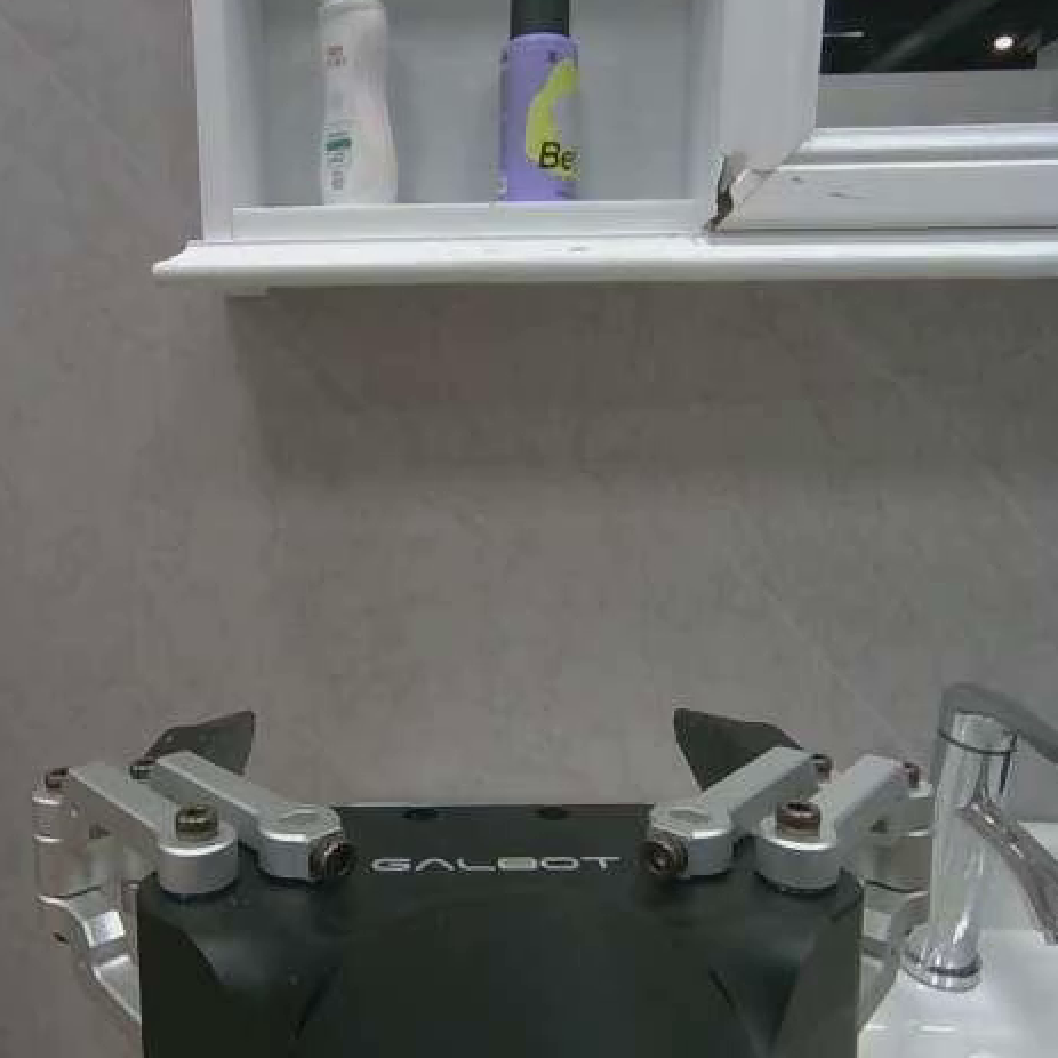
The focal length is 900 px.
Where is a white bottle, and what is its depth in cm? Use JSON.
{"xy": [350, 85], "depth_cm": 51.0}
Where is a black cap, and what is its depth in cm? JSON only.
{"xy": [540, 10], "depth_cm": 49.6}
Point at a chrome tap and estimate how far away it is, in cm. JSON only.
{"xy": [988, 842], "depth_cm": 51.3}
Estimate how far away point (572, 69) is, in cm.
50.4
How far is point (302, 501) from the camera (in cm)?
63.3
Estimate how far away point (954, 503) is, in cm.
59.2
